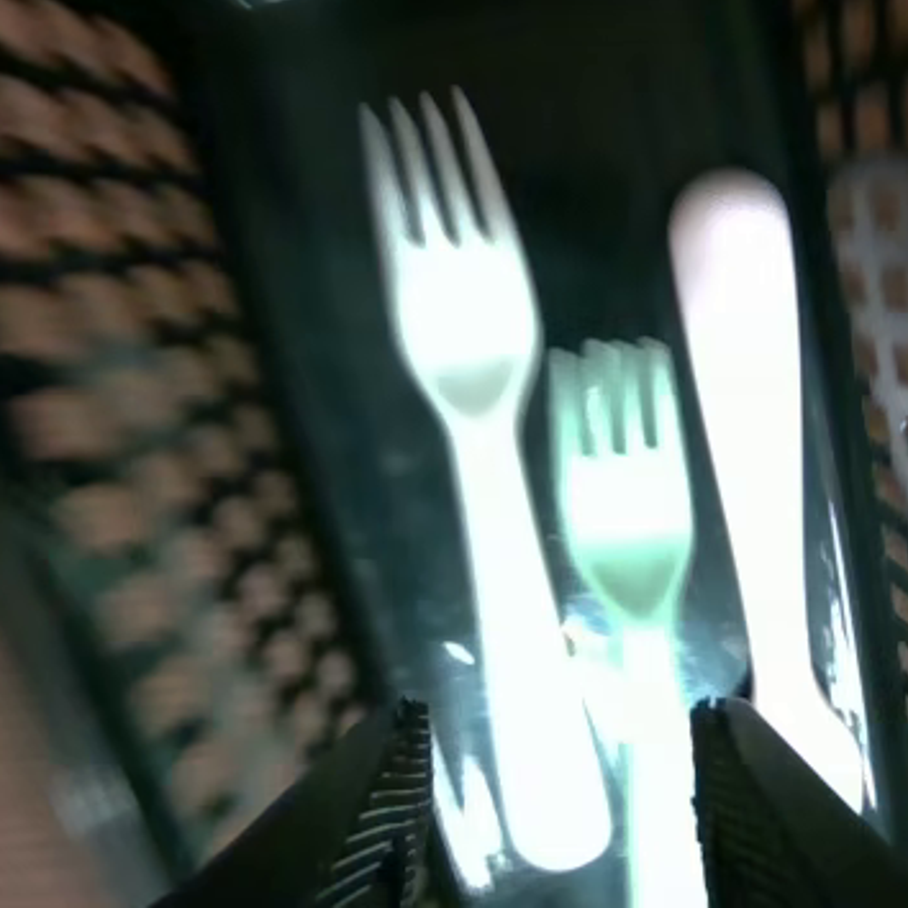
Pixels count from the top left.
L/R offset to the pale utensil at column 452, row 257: left: 17 millimeters
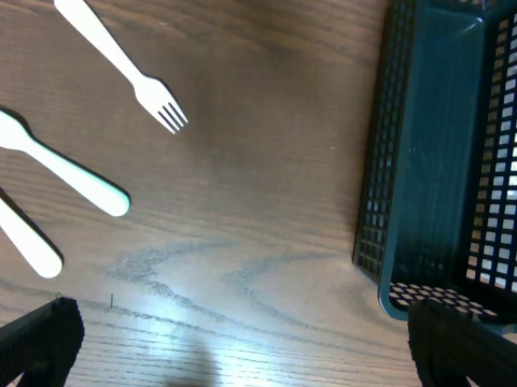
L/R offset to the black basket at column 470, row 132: right: 225 millimeters
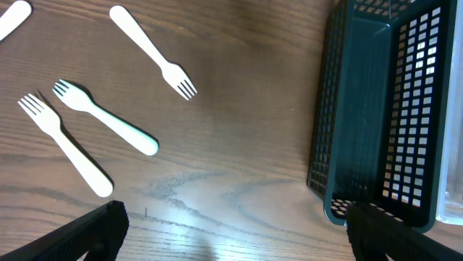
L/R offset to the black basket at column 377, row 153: right: 211 millimeters
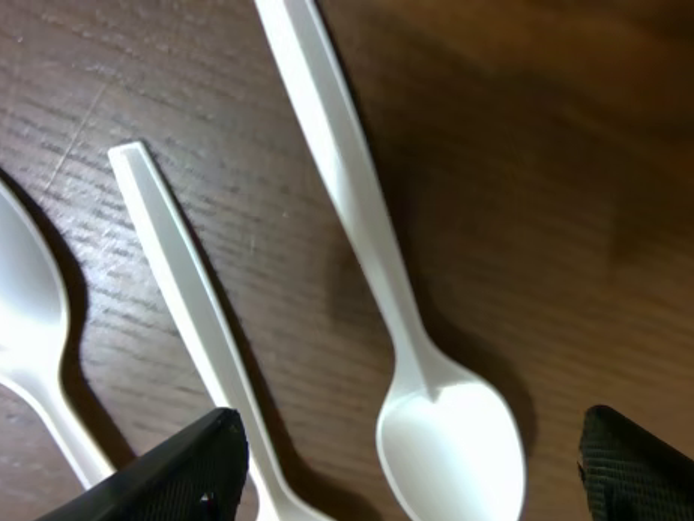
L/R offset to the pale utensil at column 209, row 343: left: 50 millimeters
